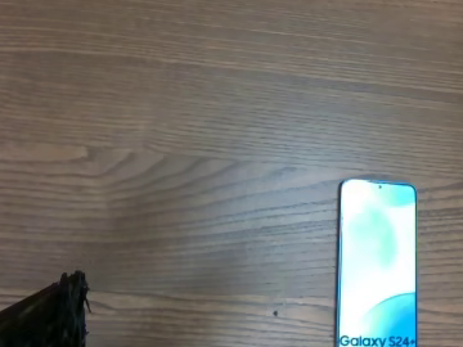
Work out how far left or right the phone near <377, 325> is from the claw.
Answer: Right: 8.0 cm
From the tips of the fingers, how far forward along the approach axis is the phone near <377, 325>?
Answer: 19.7 cm
